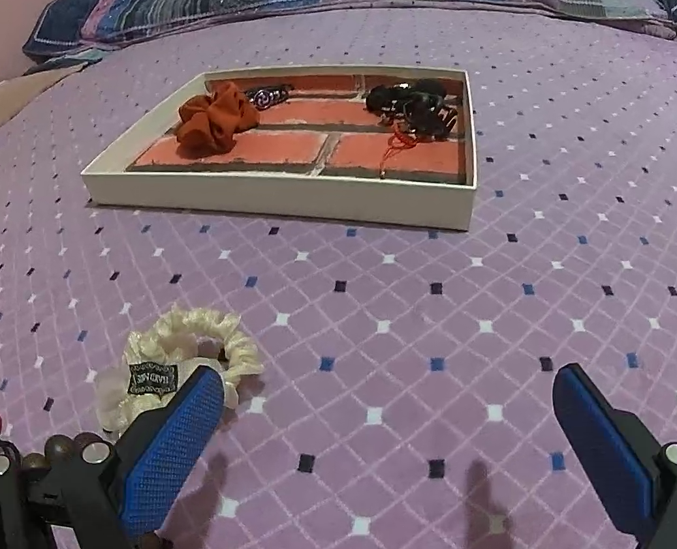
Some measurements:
> distance camera the rust-orange crumpled fabric scrunchie at (215, 119)
A rough figure will do. Write numbers in words.
three hundred thirty-nine millimetres
> Figure out whether the purple quilted bedspread at (516, 296) or the shallow white rectangular tray at (279, 197) is nearer the camera.
the purple quilted bedspread
> Judging from the image, how far is the shallow white rectangular tray at (279, 197) from the purple quilted bedspread at (516, 296)? A rough figure will do. Write numbers in words.
one hundred sixty-five millimetres
